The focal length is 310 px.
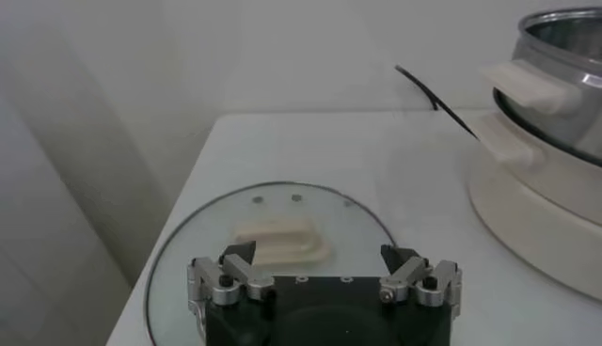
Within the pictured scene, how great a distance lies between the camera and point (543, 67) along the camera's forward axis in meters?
0.275

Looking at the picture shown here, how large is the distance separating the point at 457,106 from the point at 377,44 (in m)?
0.224

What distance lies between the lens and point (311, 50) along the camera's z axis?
56.6cm

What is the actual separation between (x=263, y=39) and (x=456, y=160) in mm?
392

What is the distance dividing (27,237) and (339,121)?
585mm

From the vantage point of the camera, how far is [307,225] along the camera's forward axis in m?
0.333

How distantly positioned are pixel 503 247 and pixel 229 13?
0.541m

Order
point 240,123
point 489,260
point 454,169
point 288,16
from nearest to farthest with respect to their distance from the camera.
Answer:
point 489,260
point 454,169
point 288,16
point 240,123

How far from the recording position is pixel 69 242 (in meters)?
0.610

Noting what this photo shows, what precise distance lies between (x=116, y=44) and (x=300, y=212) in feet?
1.534

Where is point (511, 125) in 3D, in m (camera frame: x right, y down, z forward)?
(0.214, -0.050, 0.315)

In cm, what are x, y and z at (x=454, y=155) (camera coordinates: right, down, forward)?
(25.2, -3.1, 51.0)

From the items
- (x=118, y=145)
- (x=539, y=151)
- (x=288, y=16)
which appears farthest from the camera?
(x=118, y=145)

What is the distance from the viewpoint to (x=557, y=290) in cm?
32.1

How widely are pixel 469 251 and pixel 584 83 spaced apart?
0.204 meters

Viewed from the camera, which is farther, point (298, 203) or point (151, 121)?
point (151, 121)

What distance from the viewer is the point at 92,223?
845 mm

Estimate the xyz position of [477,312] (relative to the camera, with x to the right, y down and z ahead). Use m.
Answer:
(0.175, 0.138, 0.307)

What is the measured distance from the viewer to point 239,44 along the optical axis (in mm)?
560

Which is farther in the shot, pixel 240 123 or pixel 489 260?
pixel 240 123

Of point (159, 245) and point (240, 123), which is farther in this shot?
point (240, 123)

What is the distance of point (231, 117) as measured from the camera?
2.053 feet

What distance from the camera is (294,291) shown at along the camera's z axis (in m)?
0.153
